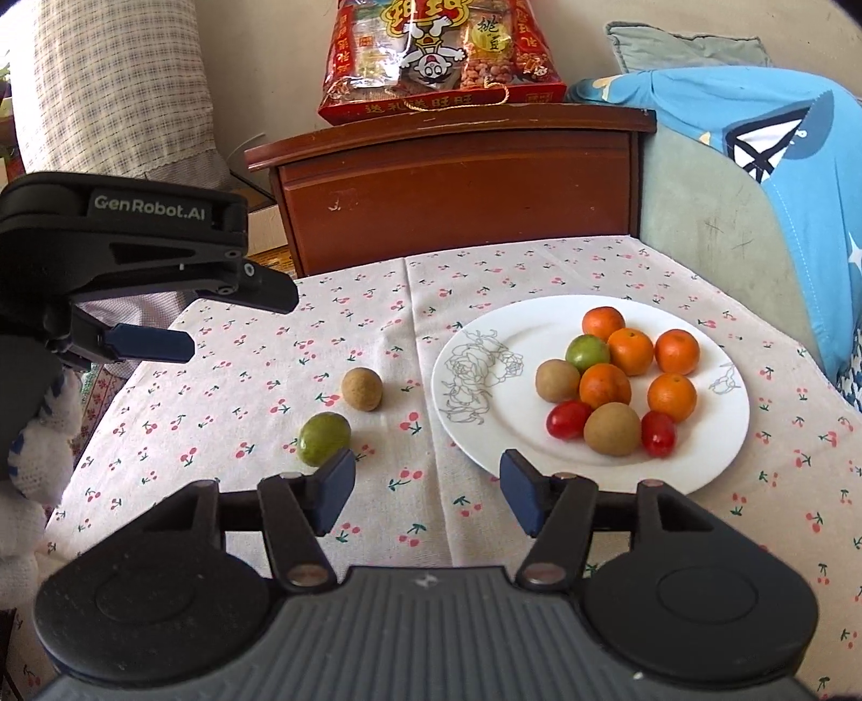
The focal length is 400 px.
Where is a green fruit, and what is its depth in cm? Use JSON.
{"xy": [325, 438], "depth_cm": 21.4}
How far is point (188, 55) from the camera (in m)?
0.460
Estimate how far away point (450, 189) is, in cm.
43.7
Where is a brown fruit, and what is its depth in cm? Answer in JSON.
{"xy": [362, 389], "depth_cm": 24.6}
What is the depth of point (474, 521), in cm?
17.7
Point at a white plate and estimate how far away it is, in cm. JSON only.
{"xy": [722, 448], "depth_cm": 16.5}
